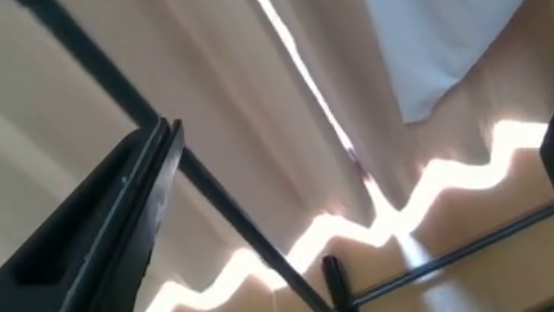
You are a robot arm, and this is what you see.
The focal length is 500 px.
> depth of the point at (210,277)
(Unit: cm)
~111.5 centimetres
> Pick the farther one: the point at (124,257) or the point at (431,142).
the point at (431,142)
> Along the viewing direction, how far away is the point at (329,101)? (Unit: cm)
~80.6 centimetres
> For the point at (32,264) and the point at (46,128), which is farther from the camera?
the point at (46,128)
> How far is the point at (50,253) from where the picture was taken? (Unit: cm)
~11.6 centimetres
